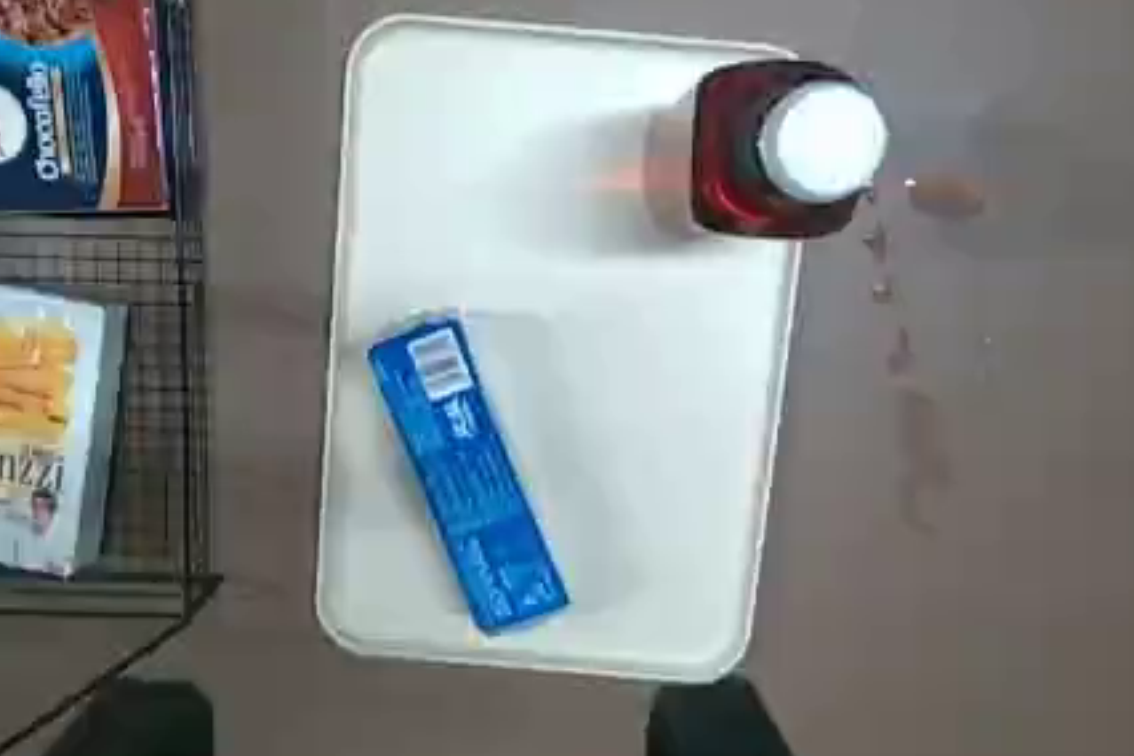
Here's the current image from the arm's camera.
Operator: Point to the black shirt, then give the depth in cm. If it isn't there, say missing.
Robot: missing
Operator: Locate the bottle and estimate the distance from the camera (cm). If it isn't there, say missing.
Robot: <781, 153>, 35 cm
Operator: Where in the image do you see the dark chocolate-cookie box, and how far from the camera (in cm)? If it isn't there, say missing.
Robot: <41, 54>, 53 cm
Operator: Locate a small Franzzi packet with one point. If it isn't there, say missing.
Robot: <14, 421>
